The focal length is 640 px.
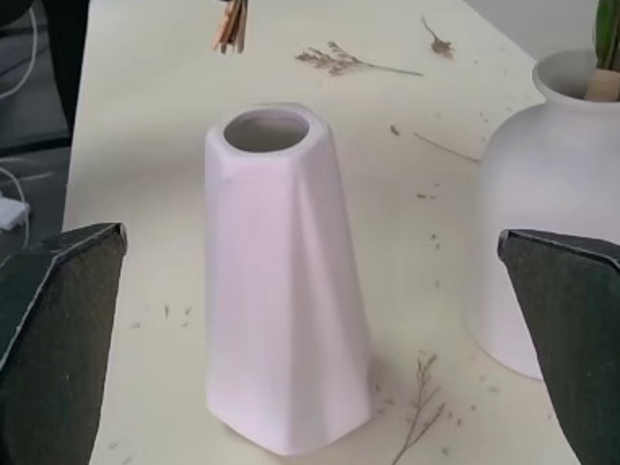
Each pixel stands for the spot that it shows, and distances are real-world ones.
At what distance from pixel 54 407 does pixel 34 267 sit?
0.02 meters

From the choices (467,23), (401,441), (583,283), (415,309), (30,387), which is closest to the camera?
(30,387)

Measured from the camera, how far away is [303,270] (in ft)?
0.75

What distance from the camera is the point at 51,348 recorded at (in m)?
0.07

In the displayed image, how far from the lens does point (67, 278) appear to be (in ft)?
0.25

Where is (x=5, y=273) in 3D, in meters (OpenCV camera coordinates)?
(-0.035, 0.005, 0.071)

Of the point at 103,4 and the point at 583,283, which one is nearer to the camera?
the point at 583,283

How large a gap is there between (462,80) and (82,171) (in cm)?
31.6

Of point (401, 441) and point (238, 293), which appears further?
point (401, 441)

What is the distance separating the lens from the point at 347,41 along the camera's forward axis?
1.992ft

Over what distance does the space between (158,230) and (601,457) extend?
346 millimetres

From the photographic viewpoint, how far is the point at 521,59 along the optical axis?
563 mm

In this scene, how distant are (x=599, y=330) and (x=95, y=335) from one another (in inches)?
2.57

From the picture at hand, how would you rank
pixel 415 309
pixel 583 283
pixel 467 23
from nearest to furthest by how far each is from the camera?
pixel 583 283
pixel 415 309
pixel 467 23

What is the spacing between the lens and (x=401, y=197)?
419mm

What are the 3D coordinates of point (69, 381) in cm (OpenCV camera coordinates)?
(-2.9, 1.8, 7.6)

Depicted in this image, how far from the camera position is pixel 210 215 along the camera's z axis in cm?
23.0

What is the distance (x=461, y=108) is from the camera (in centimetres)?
50.5

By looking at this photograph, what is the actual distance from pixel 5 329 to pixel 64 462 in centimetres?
1.9

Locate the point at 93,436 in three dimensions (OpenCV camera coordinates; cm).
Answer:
(-2.9, 2.8, 8.7)

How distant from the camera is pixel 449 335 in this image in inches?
13.08

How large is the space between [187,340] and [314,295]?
121 mm
